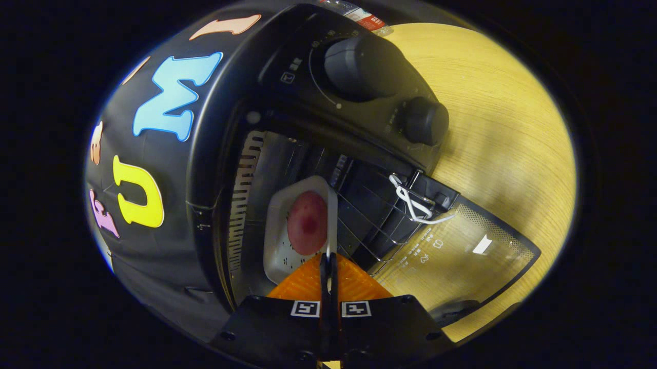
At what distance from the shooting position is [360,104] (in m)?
0.064

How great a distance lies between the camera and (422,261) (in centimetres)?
13.8

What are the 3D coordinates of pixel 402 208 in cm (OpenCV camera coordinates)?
(6.3, 2.2, 14.2)

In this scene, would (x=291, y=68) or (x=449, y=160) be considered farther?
(x=449, y=160)

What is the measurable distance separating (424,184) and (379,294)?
10.2 centimetres

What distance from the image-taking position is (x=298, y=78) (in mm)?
46

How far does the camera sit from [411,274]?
0.142m

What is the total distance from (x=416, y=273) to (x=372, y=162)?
5.79 inches

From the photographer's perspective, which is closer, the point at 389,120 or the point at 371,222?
the point at 389,120

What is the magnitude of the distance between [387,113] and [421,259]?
6.33 inches

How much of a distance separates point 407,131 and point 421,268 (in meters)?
0.154

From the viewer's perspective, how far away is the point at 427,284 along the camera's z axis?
0.396ft

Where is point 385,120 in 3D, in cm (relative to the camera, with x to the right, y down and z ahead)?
(2.7, -4.0, 7.6)

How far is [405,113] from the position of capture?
8.0 cm

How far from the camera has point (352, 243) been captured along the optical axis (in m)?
0.185

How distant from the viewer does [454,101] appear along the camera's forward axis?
12.8 cm

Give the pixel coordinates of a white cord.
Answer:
(412, 205)

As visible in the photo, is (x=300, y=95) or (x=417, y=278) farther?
(x=417, y=278)
